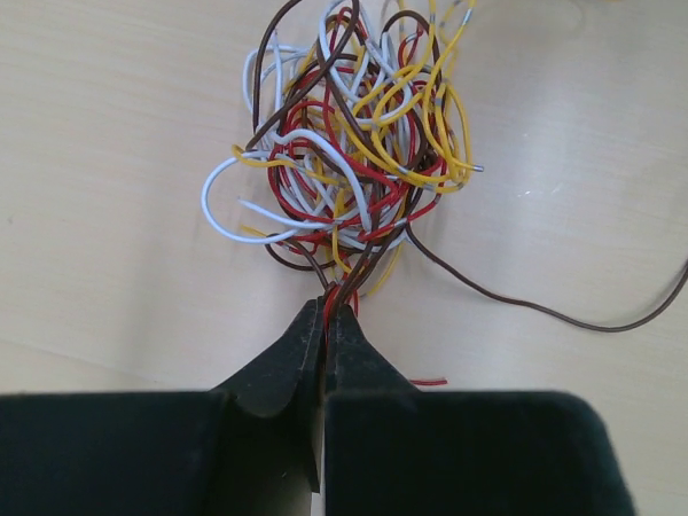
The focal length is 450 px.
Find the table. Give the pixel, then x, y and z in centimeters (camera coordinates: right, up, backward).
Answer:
(91, 153), at (-9.9, 4.1, -17.6)

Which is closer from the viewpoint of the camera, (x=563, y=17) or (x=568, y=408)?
(x=568, y=408)

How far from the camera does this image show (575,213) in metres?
0.169

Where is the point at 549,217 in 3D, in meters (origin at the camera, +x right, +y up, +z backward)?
(0.078, 0.015, -0.170)

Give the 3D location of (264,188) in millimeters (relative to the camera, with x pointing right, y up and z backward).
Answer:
(-31, 27, -174)

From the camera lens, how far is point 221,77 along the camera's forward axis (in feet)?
0.568

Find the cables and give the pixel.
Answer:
(344, 153)

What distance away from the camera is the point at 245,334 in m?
0.176

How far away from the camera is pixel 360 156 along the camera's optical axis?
14.6 centimetres

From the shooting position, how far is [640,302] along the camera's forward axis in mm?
169

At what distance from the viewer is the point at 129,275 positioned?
17.7 cm

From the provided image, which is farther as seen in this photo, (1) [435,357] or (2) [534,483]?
(1) [435,357]

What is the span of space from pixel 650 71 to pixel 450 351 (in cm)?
13.0

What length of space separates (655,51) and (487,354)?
0.131 meters

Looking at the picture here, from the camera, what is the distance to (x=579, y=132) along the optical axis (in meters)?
0.168

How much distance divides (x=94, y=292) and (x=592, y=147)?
0.661 ft

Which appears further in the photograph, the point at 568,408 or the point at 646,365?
the point at 646,365

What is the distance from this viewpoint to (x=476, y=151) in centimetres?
17.0

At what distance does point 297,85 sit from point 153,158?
0.064m
